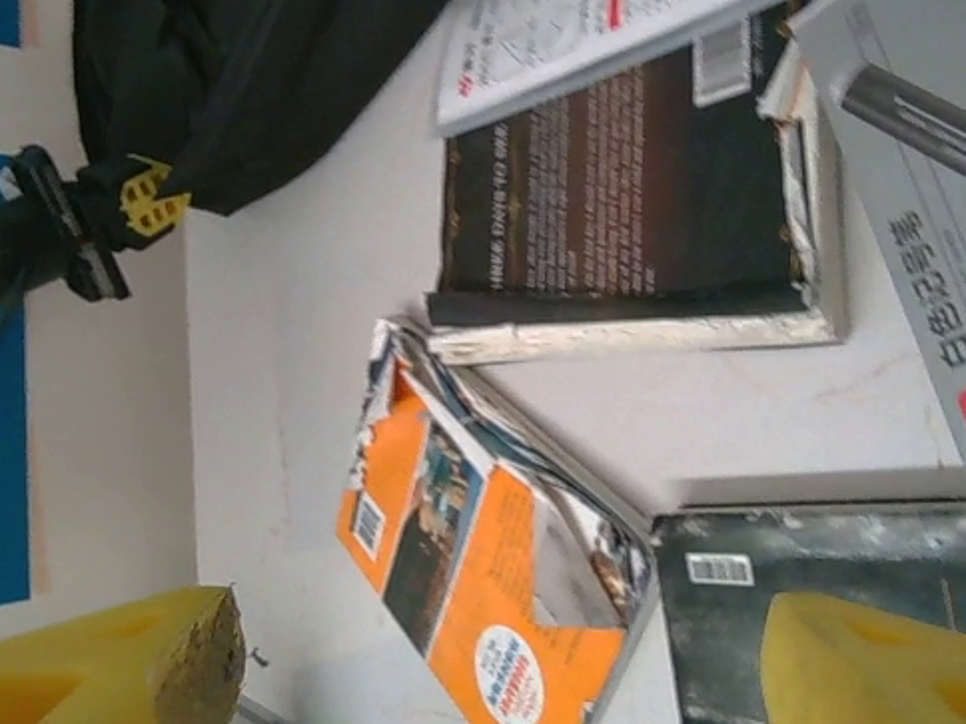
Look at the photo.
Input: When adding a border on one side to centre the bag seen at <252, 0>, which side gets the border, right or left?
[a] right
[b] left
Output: b
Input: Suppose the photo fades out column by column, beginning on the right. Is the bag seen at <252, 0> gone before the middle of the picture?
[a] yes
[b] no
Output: b
